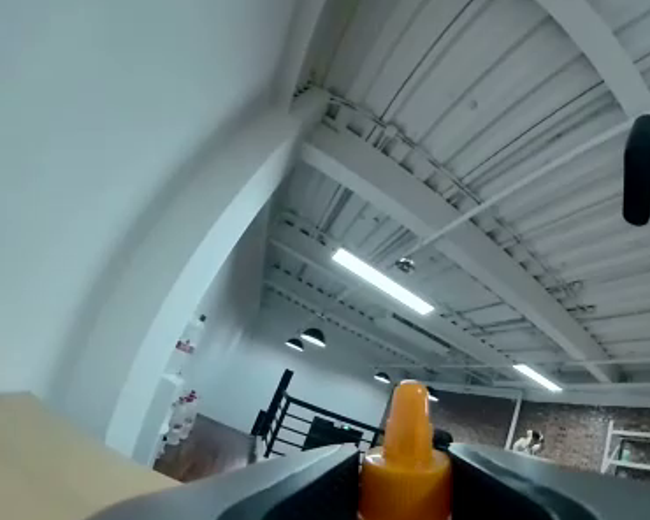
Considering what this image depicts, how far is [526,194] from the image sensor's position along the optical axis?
1626 millimetres

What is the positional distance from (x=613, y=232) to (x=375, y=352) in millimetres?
4448

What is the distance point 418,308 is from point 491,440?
379.4 centimetres

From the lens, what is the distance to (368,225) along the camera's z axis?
9.759 feet

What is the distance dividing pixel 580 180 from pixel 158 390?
10.582ft

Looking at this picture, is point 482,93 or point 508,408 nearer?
point 482,93

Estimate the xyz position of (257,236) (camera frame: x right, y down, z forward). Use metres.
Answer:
(-0.802, -0.287, 3.252)

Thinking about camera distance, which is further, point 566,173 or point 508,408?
point 508,408

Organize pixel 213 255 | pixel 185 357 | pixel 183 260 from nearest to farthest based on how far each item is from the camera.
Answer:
pixel 183 260 → pixel 213 255 → pixel 185 357

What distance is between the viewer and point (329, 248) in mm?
3800

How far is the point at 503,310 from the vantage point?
2.888 m

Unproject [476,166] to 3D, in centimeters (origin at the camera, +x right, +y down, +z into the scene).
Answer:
(106.6, -73.5, 172.4)

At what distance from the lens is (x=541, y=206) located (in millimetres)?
1607

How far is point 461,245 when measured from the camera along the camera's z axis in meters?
1.989

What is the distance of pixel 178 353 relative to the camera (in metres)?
1.821

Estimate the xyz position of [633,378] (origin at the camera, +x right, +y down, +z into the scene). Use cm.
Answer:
(465.2, 165.0, 205.2)

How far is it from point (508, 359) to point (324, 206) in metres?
4.121

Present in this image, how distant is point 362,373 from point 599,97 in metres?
5.142

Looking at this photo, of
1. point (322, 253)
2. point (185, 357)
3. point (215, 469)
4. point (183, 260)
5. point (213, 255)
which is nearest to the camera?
point (183, 260)

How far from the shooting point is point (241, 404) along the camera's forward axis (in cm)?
441.3

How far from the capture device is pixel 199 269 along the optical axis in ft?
4.679

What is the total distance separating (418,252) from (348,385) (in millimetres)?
3184

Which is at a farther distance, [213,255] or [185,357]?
[185,357]
